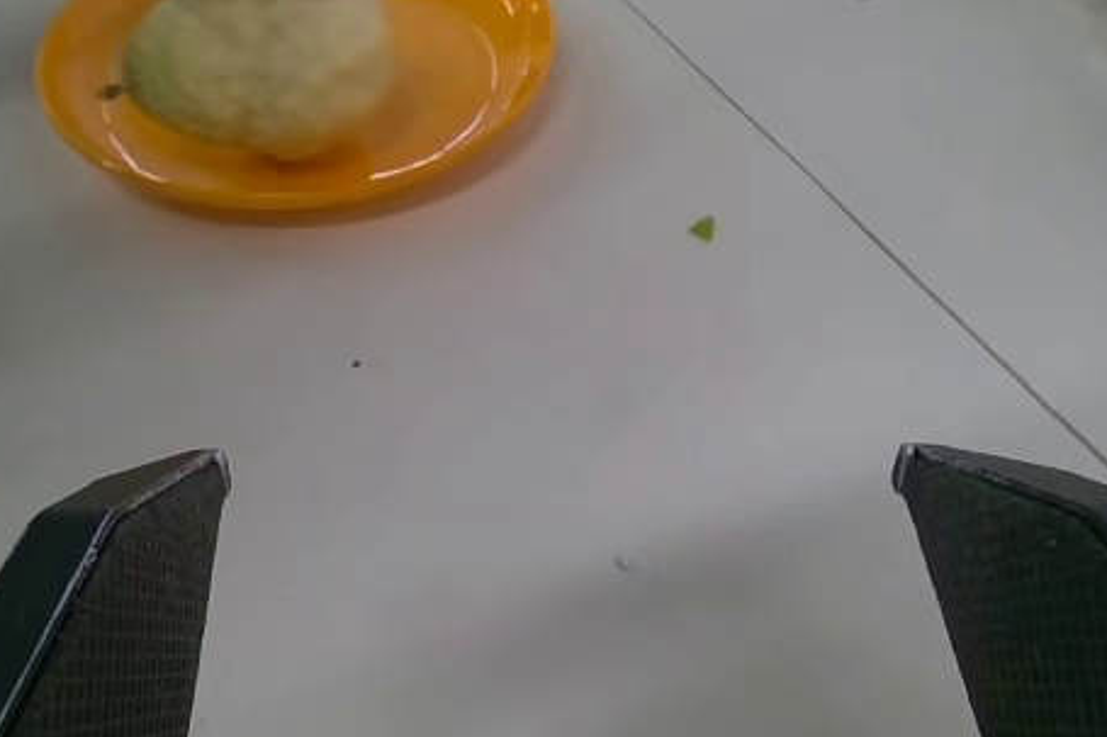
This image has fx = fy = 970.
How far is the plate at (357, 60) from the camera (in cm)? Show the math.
Real size ~ 19.4 cm
Edge pixels: (37, 60), (551, 60)
Size in the image = 551 - 37 = 514 px
Depth = focal length * real size / size in the image = 970 * 19.4 / 514 = 36.6 cm
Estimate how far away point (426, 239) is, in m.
0.33
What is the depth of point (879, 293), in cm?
31.1
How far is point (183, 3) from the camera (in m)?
0.32
